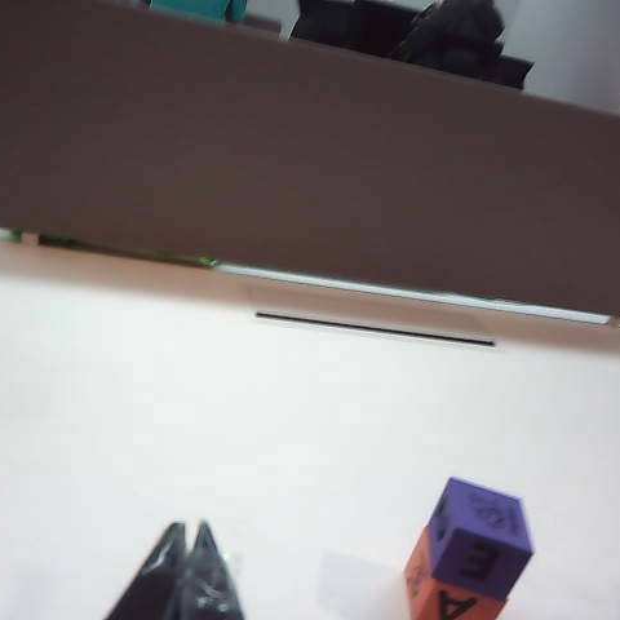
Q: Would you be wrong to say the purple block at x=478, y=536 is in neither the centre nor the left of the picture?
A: No
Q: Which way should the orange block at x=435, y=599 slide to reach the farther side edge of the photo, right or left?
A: Left
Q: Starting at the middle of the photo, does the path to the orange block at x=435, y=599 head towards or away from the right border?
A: Towards
